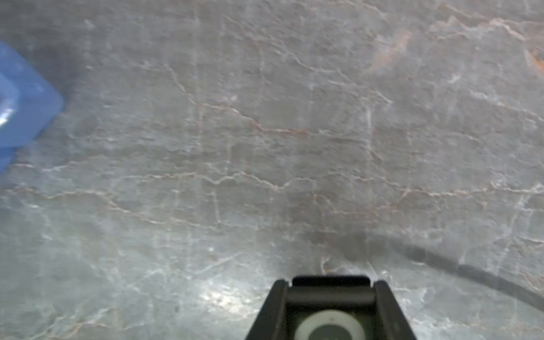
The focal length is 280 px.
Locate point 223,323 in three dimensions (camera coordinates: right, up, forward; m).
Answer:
(-0.019, -0.062, 0.139)

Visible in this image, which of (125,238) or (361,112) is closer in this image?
(361,112)

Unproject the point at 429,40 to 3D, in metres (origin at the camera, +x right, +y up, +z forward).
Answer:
(0.070, 0.055, 0.111)

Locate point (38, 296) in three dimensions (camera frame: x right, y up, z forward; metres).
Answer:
(-0.094, -0.048, 0.147)

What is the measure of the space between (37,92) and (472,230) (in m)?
0.19

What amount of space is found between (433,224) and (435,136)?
0.04 meters

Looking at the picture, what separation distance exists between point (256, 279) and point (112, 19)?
121mm

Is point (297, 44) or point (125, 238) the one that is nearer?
point (297, 44)

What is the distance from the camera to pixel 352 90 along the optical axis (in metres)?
0.12

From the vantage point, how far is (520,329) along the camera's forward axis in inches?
4.80

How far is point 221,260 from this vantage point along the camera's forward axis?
0.444 ft

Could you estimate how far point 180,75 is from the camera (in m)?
0.13

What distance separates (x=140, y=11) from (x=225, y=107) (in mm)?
51

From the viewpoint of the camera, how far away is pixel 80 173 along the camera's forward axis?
13.8cm

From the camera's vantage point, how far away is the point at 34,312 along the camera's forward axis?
148mm

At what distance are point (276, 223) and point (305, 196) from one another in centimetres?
1.7

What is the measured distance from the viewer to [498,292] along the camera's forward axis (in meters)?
0.12

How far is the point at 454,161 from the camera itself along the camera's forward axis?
0.381 ft

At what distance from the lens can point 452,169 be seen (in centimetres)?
11.7
